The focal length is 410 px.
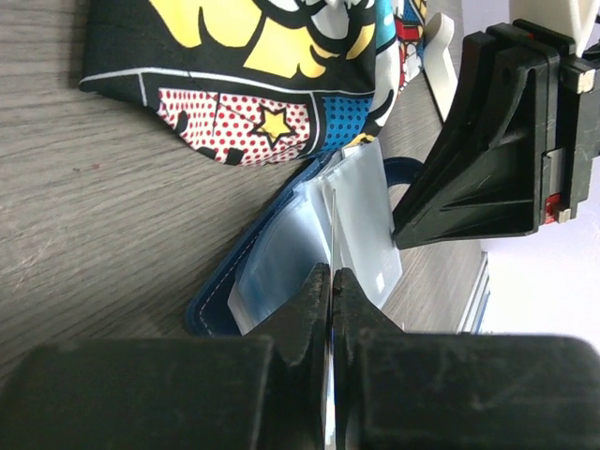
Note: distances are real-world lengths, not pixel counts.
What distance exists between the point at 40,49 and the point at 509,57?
0.176 metres

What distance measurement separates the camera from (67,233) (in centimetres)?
10.4

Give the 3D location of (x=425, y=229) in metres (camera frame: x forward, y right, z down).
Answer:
(0.232, 0.074, 0.003)

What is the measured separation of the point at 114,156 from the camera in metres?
0.115

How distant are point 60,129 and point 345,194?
12.8cm

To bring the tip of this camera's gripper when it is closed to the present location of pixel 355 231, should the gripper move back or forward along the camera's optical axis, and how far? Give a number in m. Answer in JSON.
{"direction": "forward", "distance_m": 0.063}

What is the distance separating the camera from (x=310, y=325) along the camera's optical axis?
0.089 metres

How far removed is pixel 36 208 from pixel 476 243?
22.61 inches

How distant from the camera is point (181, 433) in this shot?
1.19 inches

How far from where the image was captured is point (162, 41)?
109 mm

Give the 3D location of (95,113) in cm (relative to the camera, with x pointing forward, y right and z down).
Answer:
(11.0, -5.3, -2.9)

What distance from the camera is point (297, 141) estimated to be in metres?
0.153

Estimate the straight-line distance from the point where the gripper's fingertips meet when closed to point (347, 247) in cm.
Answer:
5.8

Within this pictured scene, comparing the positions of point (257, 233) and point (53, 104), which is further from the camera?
point (257, 233)

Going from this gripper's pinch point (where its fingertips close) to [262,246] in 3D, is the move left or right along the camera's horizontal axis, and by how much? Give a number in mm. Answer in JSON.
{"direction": "left", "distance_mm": 25}

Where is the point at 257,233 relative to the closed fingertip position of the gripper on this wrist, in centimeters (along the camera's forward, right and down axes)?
(0.8, -2.7, -1.5)

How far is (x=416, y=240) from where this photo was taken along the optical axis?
0.237 meters

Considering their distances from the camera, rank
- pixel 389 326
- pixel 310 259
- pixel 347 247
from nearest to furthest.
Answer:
1. pixel 389 326
2. pixel 310 259
3. pixel 347 247

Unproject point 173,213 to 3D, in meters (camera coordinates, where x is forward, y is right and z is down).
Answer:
(0.130, -0.039, -0.004)

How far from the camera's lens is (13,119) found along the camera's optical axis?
9.5 centimetres

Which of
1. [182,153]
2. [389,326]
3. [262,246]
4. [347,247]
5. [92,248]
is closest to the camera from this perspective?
[389,326]

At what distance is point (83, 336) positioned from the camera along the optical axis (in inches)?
4.18

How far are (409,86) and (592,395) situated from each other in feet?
1.073

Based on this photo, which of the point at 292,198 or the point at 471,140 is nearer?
the point at 292,198

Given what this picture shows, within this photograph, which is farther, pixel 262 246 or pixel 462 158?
pixel 462 158

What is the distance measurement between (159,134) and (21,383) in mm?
103

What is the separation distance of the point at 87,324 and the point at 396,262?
185mm
